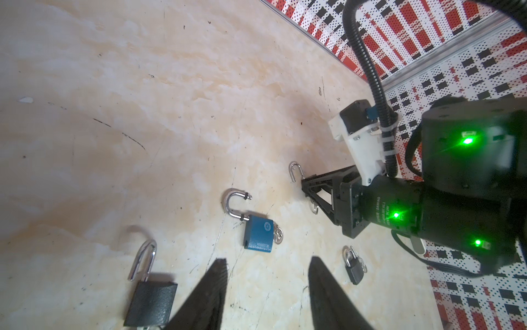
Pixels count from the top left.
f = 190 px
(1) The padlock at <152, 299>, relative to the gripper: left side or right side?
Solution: To line up with the padlock at <152, 299>, the gripper must shift left.
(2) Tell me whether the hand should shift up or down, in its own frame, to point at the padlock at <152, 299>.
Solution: For pointing at the padlock at <152, 299>, the required vertical shift in gripper coordinates is down.
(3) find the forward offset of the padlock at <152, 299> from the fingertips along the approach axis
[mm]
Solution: The gripper's remaining advance to be level with the padlock at <152, 299> is 30 mm.
